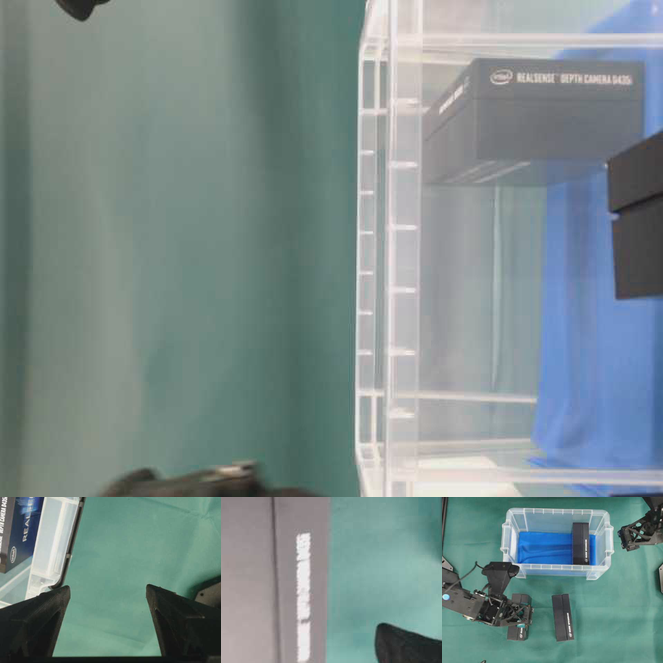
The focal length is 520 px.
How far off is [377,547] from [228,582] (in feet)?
0.437

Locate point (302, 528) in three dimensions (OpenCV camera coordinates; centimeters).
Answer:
(-1.0, -1.8, 18.6)

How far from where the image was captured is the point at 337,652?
0.340 metres

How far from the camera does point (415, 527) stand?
305 millimetres

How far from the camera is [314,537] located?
0.189m

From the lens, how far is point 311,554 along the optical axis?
193 mm

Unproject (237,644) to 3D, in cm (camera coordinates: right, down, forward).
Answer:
(-3.8, 2.6, 20.5)

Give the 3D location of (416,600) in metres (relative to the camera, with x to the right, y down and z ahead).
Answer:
(0.053, 0.013, 0.334)

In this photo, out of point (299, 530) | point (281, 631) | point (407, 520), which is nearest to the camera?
point (299, 530)

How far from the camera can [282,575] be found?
194 mm

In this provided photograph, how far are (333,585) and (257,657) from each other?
108mm

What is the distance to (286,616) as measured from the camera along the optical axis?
20.4 cm

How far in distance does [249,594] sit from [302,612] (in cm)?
2.3

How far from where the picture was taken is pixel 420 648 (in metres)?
0.133

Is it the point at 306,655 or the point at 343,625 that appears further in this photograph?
the point at 343,625

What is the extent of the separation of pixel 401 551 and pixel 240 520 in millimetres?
151

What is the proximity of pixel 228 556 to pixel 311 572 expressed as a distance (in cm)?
3.3

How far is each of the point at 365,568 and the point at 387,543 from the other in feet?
0.062

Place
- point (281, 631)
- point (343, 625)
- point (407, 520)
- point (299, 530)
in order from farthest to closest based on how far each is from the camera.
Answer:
point (343, 625), point (407, 520), point (281, 631), point (299, 530)

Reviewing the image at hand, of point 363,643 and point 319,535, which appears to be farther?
point 363,643

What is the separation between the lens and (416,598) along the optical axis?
1.091 feet

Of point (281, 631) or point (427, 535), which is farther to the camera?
point (427, 535)

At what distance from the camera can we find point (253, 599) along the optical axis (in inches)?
7.72
